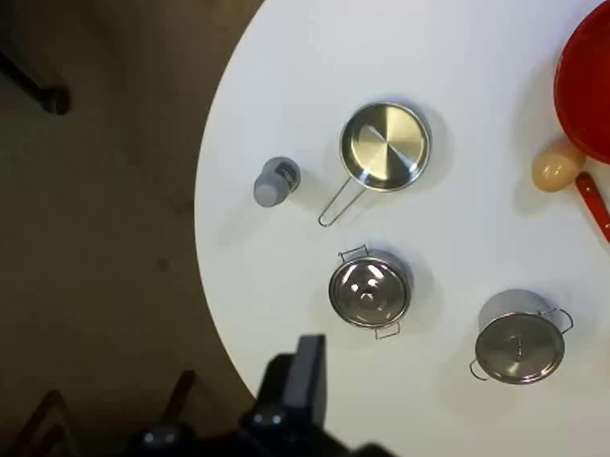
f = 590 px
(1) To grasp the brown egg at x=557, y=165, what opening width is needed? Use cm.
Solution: 5.4 centimeters.
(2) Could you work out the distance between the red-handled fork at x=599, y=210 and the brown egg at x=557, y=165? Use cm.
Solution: 7.6 centimeters.
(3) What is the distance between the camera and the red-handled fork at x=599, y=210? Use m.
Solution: 0.624 meters.
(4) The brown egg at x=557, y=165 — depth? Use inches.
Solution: 23.2 inches.
